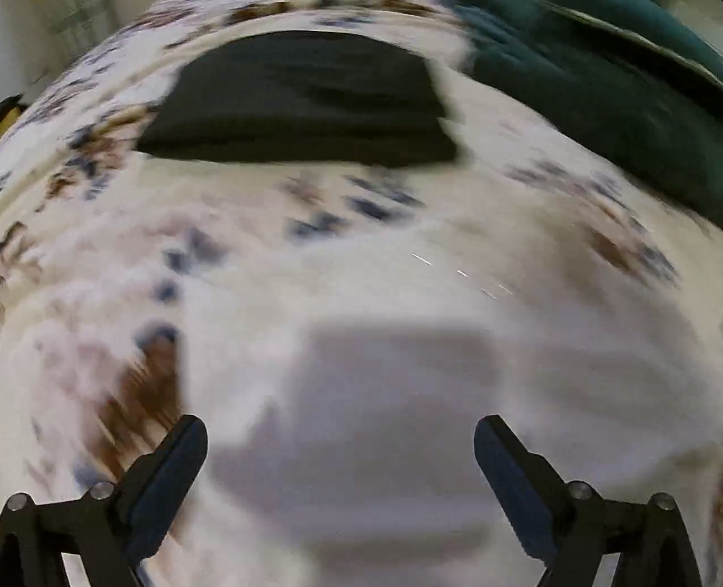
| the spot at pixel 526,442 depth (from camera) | 7.6 inches |
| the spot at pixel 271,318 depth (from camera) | 8.6 inches |
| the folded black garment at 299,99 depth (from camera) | 11.5 inches |
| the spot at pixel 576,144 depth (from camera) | 14.9 inches |
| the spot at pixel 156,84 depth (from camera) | 14.5 inches |
